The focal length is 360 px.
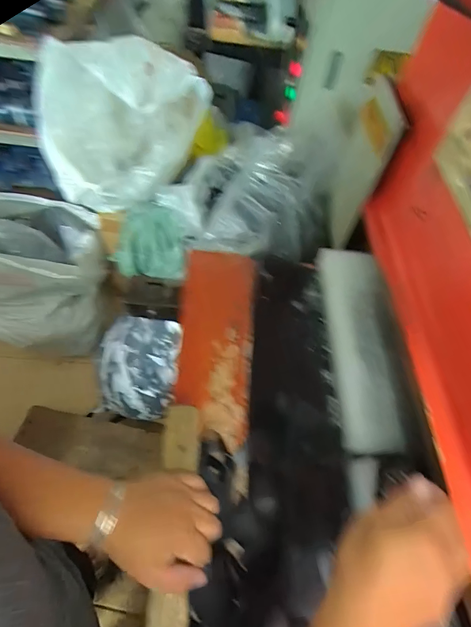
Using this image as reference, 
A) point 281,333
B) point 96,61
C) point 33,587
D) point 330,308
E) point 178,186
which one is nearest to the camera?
point 33,587

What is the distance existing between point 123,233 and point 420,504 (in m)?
1.294

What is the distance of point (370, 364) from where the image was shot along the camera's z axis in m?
0.569

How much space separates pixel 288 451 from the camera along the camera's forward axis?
18.77 inches

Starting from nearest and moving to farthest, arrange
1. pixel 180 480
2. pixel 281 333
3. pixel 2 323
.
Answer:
pixel 180 480
pixel 281 333
pixel 2 323

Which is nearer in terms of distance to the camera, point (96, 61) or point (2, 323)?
point (96, 61)

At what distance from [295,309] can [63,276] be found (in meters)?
0.972

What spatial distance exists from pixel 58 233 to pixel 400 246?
4.024 feet

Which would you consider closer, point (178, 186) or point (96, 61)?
point (178, 186)

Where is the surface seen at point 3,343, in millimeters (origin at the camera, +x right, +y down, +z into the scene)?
(-912, 119, 1425)

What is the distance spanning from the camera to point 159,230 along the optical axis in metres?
1.300

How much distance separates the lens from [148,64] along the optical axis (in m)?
0.943

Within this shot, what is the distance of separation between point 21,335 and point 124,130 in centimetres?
85.1

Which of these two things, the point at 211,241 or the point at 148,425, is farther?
the point at 148,425

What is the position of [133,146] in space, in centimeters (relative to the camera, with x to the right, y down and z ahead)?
(-29.7, -48.7, 105.7)

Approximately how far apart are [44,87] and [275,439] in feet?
3.646

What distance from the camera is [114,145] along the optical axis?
1.058 m

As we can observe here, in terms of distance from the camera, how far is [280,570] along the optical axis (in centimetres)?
38.4

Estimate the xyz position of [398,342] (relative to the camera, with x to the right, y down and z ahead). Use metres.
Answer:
(0.250, 0.045, 0.557)

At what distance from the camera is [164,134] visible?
3.460 feet

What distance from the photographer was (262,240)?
79.6cm

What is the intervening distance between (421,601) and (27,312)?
4.581 ft

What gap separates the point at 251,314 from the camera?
1.936 ft
